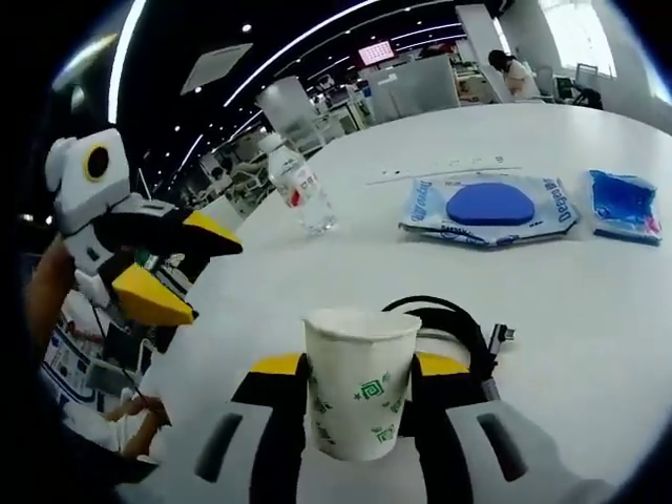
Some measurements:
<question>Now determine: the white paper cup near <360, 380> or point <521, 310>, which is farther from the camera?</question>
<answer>point <521, 310></answer>
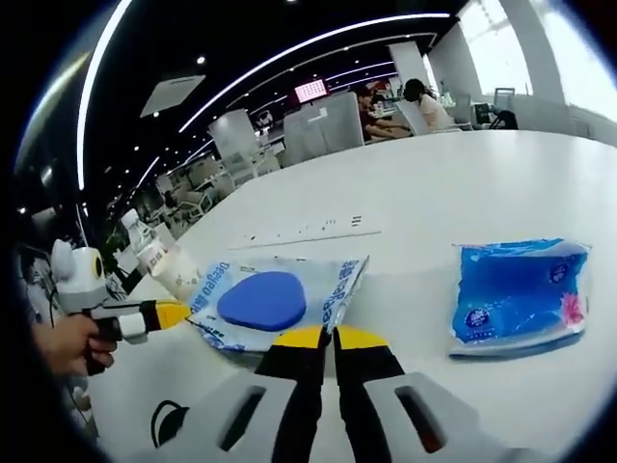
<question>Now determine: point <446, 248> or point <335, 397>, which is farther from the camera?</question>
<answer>point <446, 248></answer>
